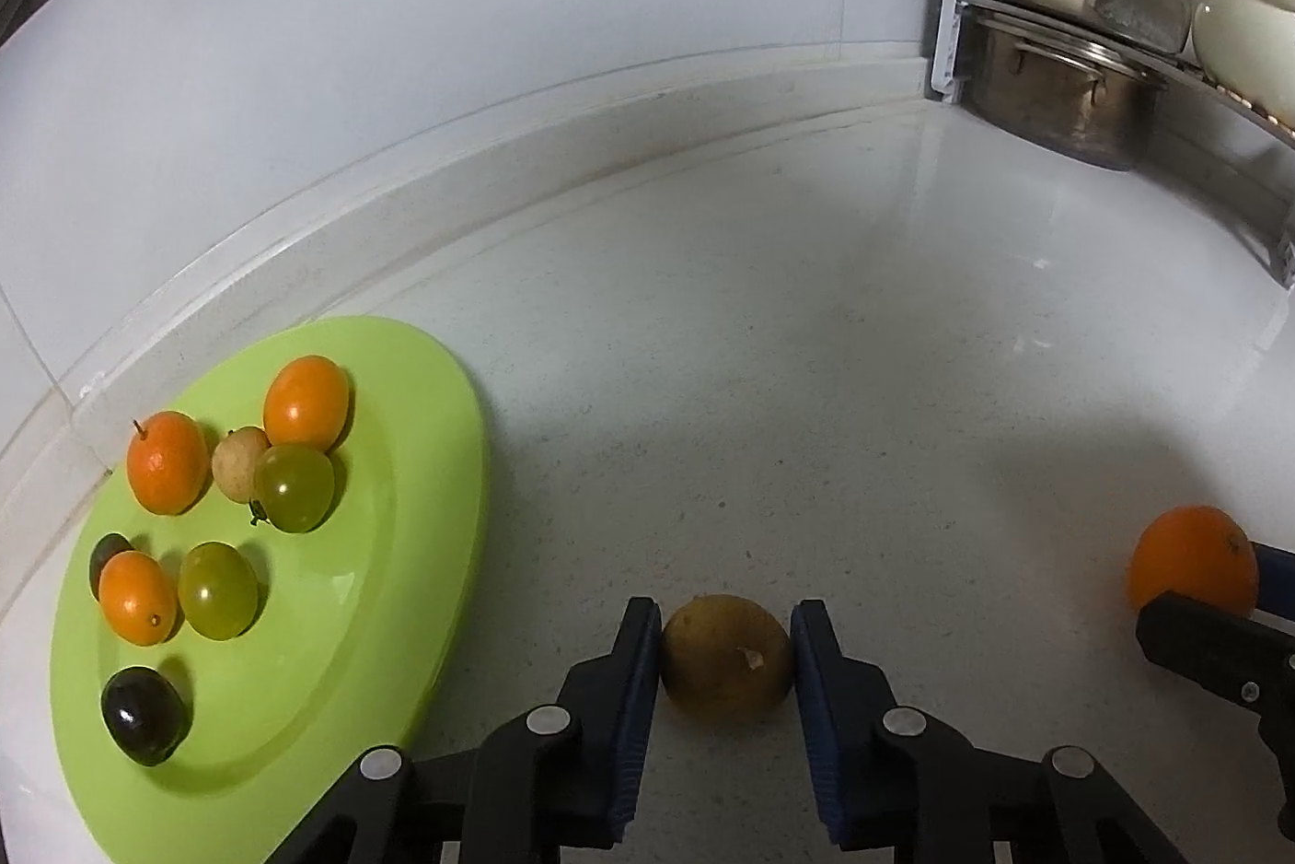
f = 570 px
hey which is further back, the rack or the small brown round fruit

the rack

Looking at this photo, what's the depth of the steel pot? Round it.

0.34 m

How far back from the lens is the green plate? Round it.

0.13 m

